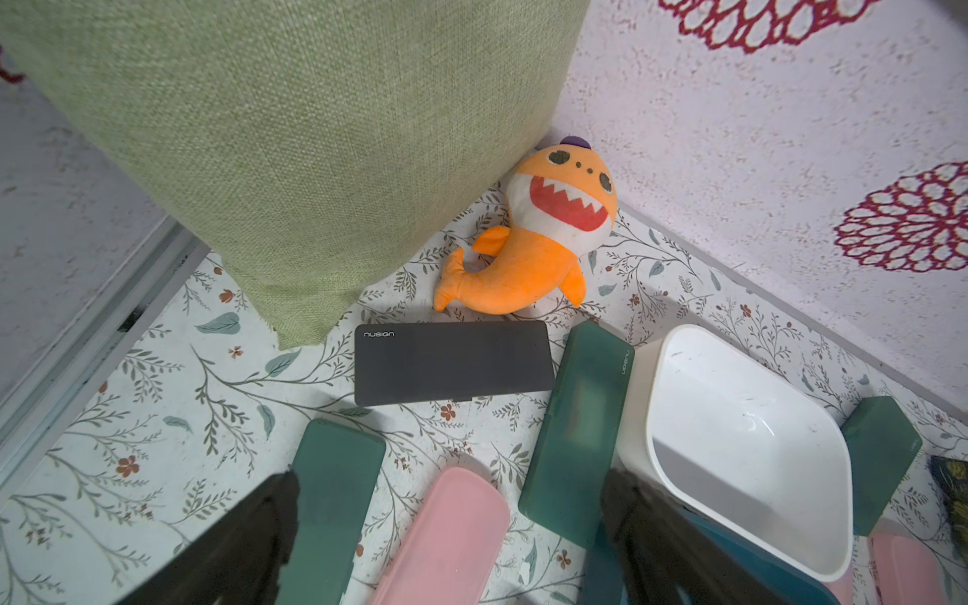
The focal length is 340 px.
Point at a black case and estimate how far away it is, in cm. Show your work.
Position in the image: (453, 370)
Opposite edges: (354, 366), (550, 355)
Apparent span = √((550 − 354)² + (366 − 355)²) = 196 px
Actual span ≈ 18.9 cm
Depth = focal length × actual span / apparent span = 340 × 18.9 / 196 = 32.8 cm
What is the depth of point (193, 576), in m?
0.061
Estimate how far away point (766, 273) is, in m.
0.490
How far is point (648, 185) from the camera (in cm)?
46.3
